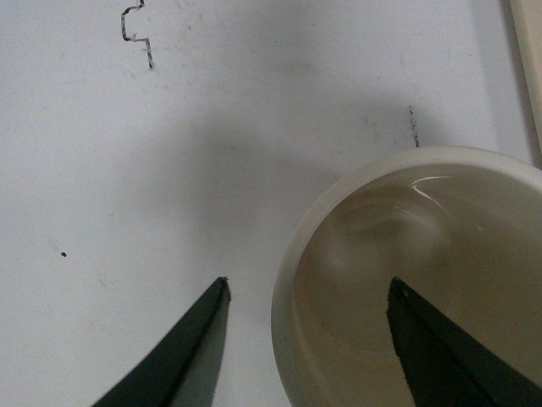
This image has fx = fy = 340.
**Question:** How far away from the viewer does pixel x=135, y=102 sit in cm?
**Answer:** Pixel x=135, y=102 lies at roughly 18.4cm from the camera.

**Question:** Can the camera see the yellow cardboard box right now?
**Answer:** no

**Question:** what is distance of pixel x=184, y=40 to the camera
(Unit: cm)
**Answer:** The camera sees pixel x=184, y=40 at a depth of 18.6cm.

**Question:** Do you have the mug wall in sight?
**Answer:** yes

